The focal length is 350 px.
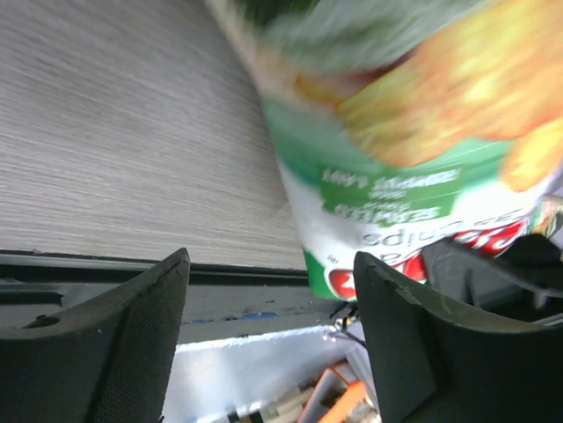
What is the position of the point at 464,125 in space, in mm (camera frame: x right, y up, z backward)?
(49, 24, -93)

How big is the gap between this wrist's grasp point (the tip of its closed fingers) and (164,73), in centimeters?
9.4

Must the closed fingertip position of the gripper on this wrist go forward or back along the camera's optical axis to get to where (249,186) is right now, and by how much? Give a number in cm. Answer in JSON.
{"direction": "forward", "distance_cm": 8.7}

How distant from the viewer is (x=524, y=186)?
0.130 meters

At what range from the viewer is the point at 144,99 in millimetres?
158

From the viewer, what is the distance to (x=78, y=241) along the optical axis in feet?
0.669

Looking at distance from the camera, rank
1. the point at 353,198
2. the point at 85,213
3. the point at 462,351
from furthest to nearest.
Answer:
the point at 85,213, the point at 353,198, the point at 462,351

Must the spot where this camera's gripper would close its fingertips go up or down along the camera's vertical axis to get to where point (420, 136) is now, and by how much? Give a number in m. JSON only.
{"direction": "up", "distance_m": 0.040}

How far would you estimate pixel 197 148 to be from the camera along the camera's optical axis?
0.192 meters

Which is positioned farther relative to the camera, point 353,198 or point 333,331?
point 333,331

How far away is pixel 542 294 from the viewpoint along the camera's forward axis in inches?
8.14

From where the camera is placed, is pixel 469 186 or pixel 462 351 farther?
pixel 469 186

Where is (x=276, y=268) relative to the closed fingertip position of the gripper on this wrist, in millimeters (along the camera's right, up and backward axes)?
(-2, -37, -203)

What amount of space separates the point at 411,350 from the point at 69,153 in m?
0.164

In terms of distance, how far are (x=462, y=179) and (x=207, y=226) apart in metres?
0.180

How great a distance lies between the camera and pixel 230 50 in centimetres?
15.9

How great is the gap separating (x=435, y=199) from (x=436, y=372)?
0.061 metres

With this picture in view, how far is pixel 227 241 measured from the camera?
0.900 feet

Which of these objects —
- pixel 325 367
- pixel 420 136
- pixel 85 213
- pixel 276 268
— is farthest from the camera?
pixel 325 367

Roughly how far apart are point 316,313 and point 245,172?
0.352 metres

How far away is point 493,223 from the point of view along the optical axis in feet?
0.525

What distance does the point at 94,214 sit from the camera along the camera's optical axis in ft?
0.638

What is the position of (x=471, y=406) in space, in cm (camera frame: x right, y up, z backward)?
(3.7, -3.7, -6.6)

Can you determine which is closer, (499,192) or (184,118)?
(499,192)

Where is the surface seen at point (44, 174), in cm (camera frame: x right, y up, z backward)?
(-11.3, 1.8, -16.2)

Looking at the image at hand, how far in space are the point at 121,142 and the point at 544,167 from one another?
0.591ft

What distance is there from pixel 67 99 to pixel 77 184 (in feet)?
0.159
